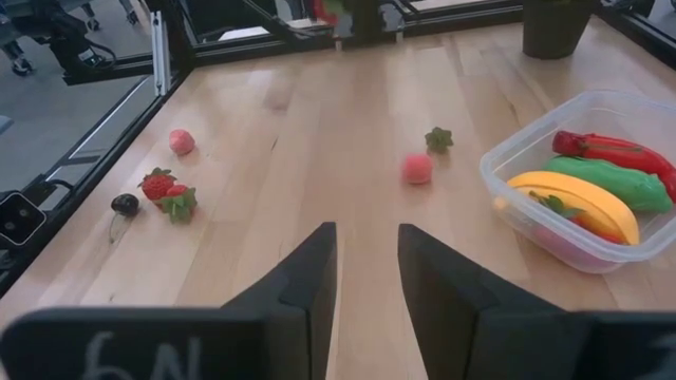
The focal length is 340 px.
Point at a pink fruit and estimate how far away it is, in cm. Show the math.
Position in the image: (416, 169)
Endpoints: (417, 154), (417, 184)
Size in pixels = 184 − 154 = 30 px
Physical size ≈ 2.9 cm
Distance = focal length × physical size ÷ size in pixels = 340 × 2.9 ÷ 30 = 32.9 cm
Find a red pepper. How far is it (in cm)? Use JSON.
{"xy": [593, 146], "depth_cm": 28.9}
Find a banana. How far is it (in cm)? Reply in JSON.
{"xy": [606, 217], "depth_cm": 24.0}
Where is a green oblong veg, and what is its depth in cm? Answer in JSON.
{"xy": [639, 189], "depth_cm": 25.6}
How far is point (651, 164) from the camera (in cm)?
27.4
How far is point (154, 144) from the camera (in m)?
0.489
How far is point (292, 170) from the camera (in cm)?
38.9
